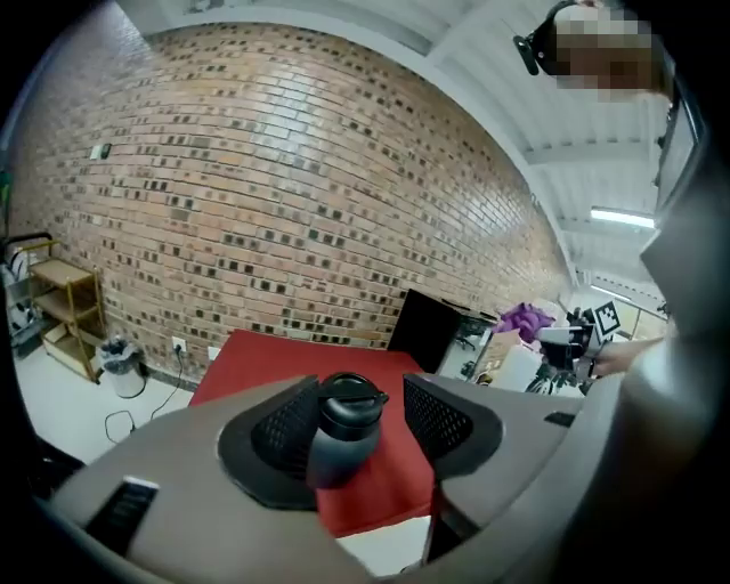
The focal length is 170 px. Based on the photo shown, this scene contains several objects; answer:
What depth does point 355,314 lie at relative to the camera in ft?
3.259

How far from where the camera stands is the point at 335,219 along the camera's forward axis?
81.9 centimetres

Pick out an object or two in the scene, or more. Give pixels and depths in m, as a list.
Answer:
- kettle (342,429): 0.178 m

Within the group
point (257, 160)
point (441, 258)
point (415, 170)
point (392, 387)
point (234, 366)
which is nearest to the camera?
point (234, 366)

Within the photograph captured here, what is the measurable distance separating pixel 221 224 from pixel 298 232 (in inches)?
14.78

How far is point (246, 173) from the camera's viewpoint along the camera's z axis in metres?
0.631

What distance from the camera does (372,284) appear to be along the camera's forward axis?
0.975m

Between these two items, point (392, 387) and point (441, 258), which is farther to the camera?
point (441, 258)

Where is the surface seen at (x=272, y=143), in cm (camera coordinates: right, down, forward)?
(-41.1, -67.5, 62.1)

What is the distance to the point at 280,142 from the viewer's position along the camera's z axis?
0.631 m

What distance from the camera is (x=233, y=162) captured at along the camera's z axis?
0.591 metres

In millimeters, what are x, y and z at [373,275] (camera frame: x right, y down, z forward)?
(80, -58, 962)

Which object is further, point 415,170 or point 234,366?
point 415,170

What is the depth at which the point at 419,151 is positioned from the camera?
83.9 centimetres

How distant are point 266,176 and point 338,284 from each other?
0.645 m

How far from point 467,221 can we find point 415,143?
2.108 feet

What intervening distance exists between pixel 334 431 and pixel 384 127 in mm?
1218

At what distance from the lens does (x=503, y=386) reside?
1.146 meters
